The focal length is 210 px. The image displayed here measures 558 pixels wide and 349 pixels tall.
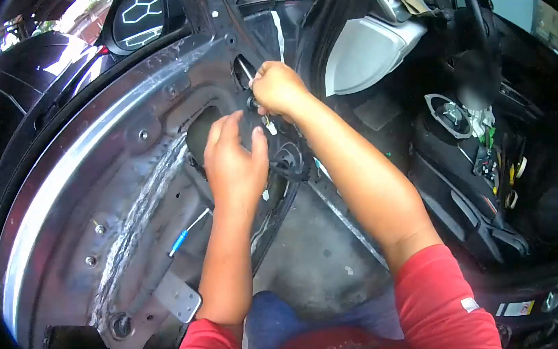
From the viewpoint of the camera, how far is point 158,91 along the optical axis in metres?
0.204

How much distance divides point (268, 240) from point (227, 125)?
465mm

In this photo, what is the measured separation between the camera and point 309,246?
3.522 ft

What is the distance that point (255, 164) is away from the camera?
0.279 m

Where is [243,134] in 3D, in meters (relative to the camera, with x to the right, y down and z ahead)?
(-0.069, -0.076, 0.394)

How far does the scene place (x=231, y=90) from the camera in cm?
33.5

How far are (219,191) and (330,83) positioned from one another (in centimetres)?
55.5

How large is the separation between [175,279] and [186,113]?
11.37 inches

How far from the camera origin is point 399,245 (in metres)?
0.253

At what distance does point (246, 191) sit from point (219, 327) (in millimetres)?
235

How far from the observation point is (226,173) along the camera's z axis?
0.268 meters

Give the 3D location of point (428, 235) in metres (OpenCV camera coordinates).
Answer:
(0.203, 0.087, 0.224)

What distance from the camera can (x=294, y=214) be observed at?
3.792 ft

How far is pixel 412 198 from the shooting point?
0.811 ft

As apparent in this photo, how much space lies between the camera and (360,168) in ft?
0.875

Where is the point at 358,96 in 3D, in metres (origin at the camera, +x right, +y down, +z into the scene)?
(0.446, -0.433, 1.057)
